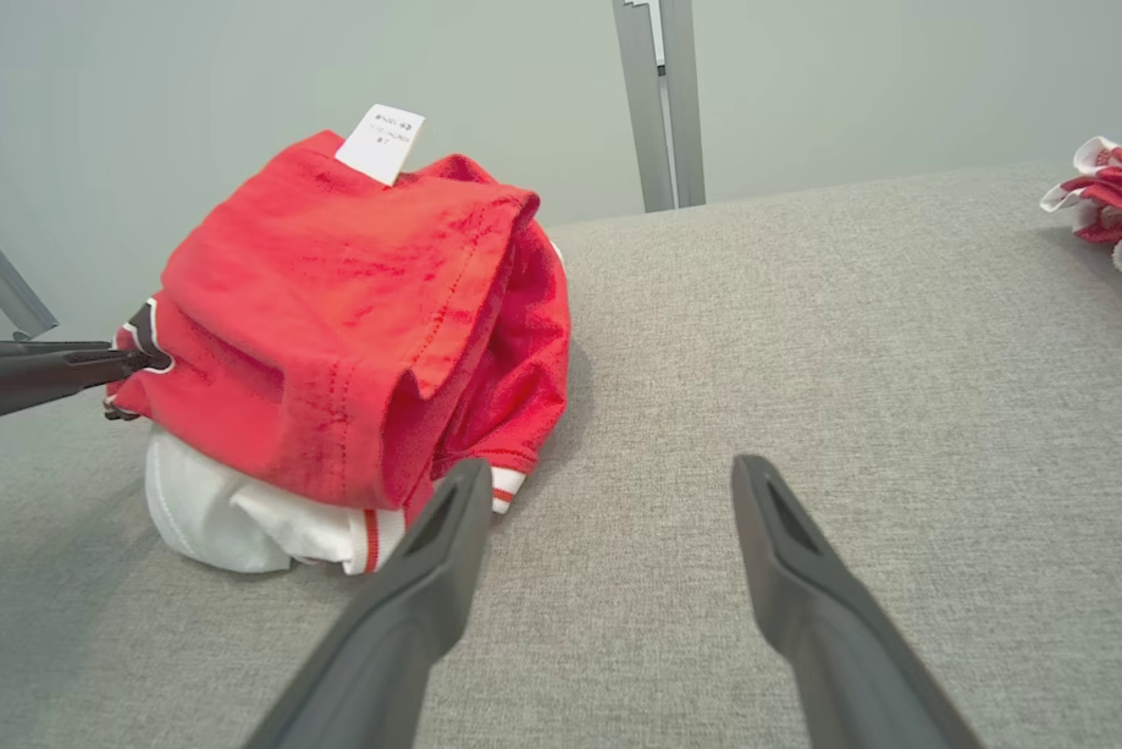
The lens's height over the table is 17.4 cm.
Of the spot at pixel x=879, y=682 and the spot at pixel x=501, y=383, the spot at pixel x=501, y=383 is lower.
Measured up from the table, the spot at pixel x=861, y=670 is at 10.0 cm.
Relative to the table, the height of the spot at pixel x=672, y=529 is 0.0 cm.
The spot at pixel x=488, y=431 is 2.4 cm above the table.
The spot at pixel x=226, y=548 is 2.0 cm above the table.
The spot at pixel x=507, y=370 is 3.6 cm above the table.
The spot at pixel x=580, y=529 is 0.0 cm above the table.
